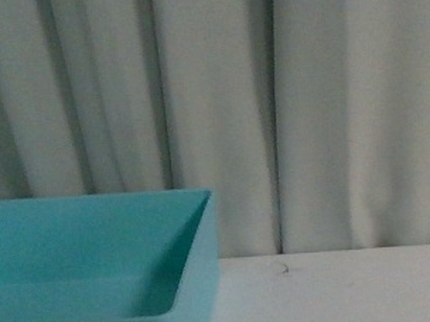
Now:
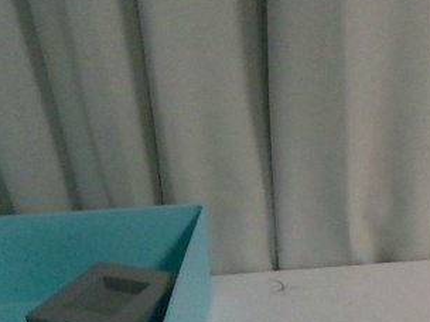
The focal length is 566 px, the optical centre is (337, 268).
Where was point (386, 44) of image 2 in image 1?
[386, 37]
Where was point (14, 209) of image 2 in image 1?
[32, 193]
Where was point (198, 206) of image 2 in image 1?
[207, 191]
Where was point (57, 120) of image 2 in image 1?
[73, 108]
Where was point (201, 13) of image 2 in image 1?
[212, 6]
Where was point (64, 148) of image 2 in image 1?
[79, 135]
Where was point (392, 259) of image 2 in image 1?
[392, 243]
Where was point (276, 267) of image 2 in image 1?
[280, 251]
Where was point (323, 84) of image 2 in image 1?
[326, 74]
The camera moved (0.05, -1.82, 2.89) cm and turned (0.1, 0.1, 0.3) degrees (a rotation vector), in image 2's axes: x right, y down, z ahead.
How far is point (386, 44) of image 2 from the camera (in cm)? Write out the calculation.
Same point in image 1: (386, 37)
Lens distortion: small
With the camera's turn undone = (386, 37) rotated by (-0.1, -0.1, -0.3) degrees = (384, 38)
Disparity in y = 38 − 44 = -6 px, too small to triangulate
Estimated depth ≈ 51.9 cm
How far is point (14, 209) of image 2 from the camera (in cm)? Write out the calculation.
Same point in image 1: (32, 193)
Lens distortion: small
With the camera's turn undone = (32, 193) rotated by (-0.1, -0.1, -0.3) degrees = (30, 196)
Disparity in x = 30 − 14 = 16 px
Pixels from centre = 30 − 337 = -307 px
Depth = (focal length × move right − pixels from centre × move ahead) / disparity = (566 × 0.05 − (-307) × 2.89) / 16 = (28.3 − (-887.23)) / 16 = 915.53 / 16 = 57.2 cm
